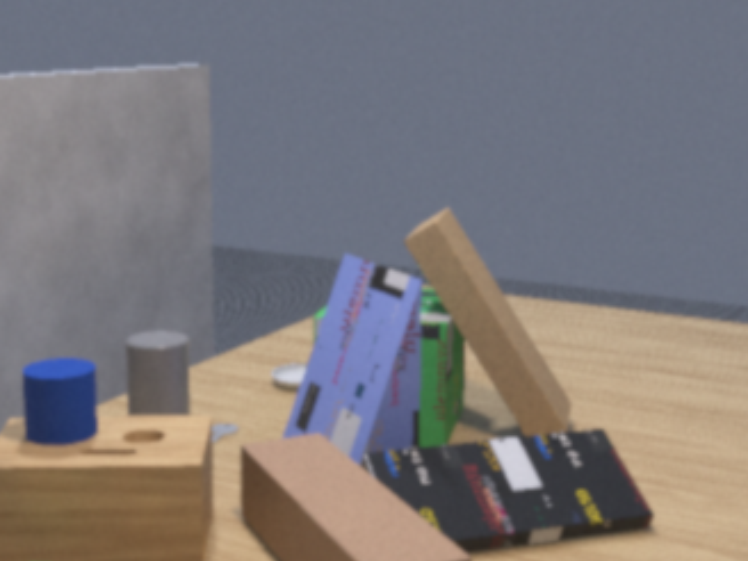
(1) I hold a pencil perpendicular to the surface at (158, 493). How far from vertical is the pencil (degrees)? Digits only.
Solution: 90
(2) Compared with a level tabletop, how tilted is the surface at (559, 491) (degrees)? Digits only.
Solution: 26
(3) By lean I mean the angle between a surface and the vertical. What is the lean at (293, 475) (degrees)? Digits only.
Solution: 89
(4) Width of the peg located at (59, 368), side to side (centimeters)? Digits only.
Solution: 4.2
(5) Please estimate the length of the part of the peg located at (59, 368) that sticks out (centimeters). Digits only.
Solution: 4.0
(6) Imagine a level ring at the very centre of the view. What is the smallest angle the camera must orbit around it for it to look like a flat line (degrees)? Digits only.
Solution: 12
